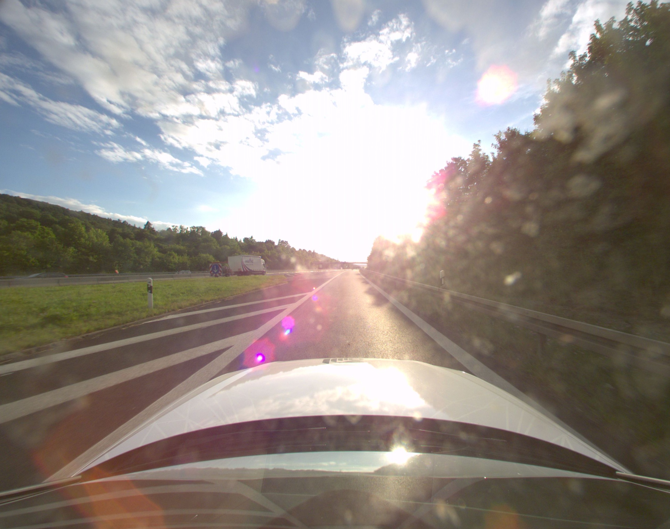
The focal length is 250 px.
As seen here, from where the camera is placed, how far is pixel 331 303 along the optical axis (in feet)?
32.5

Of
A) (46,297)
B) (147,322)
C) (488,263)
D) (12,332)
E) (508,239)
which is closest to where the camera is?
(12,332)

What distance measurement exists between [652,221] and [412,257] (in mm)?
23926

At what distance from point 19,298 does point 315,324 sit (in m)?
10.6

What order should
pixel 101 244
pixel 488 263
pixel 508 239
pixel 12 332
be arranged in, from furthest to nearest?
pixel 101 244
pixel 488 263
pixel 508 239
pixel 12 332

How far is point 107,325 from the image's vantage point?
5933 mm

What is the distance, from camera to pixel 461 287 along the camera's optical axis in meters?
12.4

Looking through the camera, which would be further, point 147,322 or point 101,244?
point 101,244

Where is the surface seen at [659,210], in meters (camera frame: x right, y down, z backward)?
(7.37, -1.21, -5.78)

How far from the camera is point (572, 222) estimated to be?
8218mm

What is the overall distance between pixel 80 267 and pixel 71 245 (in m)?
6.48

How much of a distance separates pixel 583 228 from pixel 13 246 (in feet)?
264

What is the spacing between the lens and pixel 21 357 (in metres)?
4.23

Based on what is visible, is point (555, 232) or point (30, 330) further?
point (555, 232)

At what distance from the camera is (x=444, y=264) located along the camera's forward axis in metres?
19.2

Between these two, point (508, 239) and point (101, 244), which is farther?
point (101, 244)

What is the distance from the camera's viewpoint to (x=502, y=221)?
38.6 ft

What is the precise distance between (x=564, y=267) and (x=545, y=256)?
1.06 m

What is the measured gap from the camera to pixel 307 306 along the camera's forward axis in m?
9.32

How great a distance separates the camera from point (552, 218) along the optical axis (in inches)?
339

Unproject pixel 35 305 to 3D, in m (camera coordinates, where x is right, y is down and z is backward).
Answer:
(-8.84, 1.21, -7.28)

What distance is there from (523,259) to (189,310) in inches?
509

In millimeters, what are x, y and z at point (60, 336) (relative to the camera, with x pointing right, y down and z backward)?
(-5546, 1442, -4981)
